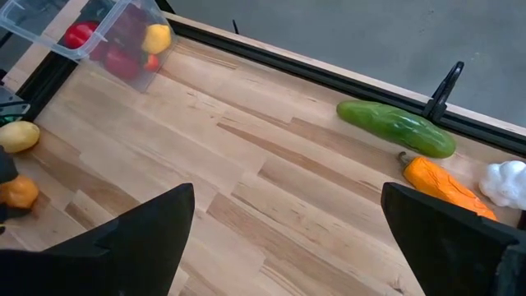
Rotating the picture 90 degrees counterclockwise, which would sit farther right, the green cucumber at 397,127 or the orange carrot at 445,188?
the orange carrot

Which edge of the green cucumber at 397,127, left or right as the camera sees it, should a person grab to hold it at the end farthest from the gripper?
right

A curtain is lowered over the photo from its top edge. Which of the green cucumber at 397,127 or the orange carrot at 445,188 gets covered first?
the green cucumber

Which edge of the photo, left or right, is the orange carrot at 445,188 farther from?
left

